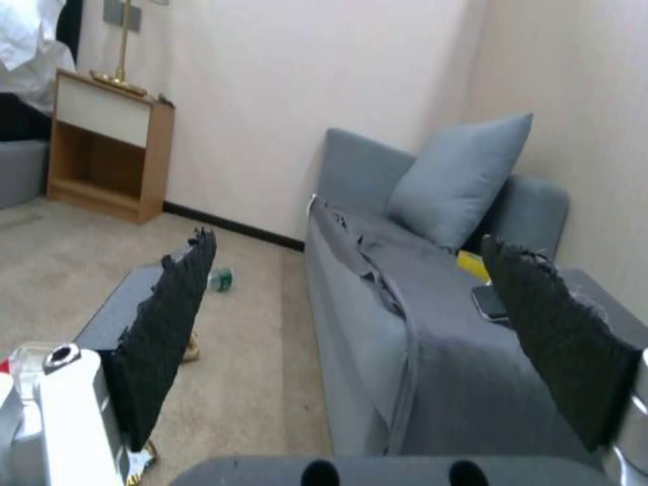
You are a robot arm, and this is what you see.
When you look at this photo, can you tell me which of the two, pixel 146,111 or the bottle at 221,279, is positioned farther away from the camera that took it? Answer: Pixel 146,111.
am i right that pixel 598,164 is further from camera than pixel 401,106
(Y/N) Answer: N.
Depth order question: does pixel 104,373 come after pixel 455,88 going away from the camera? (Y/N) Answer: N.
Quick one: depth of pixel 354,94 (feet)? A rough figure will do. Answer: 6 feet.
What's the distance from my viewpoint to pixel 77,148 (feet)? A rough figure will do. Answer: 5 feet.
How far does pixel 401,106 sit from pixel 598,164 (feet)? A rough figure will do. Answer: 3 feet.
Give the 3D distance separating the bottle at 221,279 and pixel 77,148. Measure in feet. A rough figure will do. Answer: 3 feet.
